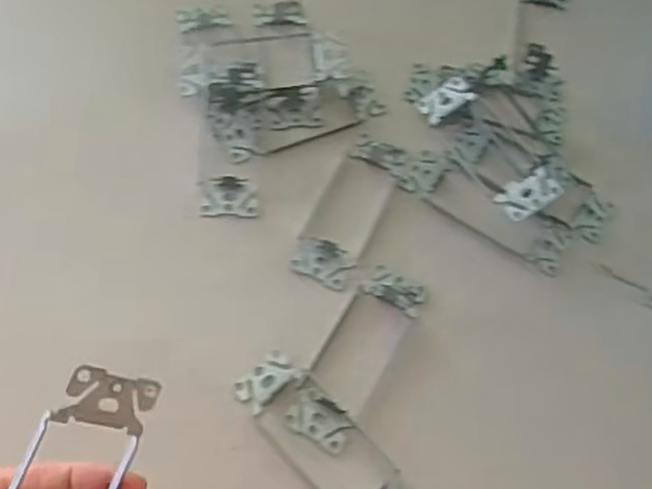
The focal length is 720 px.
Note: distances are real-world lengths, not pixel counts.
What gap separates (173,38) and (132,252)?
150mm

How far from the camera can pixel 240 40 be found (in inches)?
18.47

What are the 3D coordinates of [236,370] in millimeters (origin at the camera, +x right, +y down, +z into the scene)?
(-46, 64, 370)

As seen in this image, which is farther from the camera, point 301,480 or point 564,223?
point 564,223

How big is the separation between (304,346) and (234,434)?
2.24 inches

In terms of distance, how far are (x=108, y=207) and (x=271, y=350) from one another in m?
0.122

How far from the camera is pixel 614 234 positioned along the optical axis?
17.00 inches

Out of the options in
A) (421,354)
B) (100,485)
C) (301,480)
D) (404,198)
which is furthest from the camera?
(404,198)

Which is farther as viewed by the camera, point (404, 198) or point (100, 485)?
point (404, 198)

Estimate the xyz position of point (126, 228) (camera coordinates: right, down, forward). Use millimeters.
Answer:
(-110, -9, 398)

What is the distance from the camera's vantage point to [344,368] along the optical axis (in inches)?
14.72

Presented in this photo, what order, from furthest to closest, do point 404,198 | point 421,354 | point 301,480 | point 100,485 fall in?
point 404,198
point 421,354
point 301,480
point 100,485

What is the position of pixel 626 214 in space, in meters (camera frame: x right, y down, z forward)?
(0.182, -0.018, 0.436)

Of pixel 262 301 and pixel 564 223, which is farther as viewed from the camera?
pixel 564 223

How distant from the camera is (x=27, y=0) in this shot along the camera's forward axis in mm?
461

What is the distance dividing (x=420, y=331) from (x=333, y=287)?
5.3 centimetres

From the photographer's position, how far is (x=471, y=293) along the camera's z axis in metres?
0.403

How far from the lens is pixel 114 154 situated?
41.4 centimetres

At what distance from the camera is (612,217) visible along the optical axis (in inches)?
17.19

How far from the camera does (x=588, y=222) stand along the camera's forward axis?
0.435 m

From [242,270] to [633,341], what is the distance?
8.87 inches

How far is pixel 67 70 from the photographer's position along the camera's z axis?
43.4 centimetres

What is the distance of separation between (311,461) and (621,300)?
204 mm
